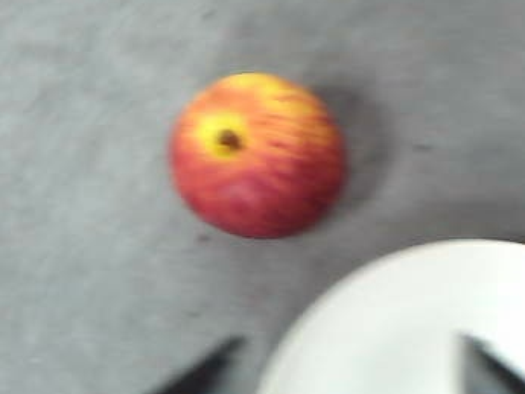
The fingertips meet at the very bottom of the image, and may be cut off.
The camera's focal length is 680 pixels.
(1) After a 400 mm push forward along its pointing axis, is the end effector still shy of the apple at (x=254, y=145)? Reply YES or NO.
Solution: NO
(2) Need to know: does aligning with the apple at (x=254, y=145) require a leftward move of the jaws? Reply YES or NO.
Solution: YES
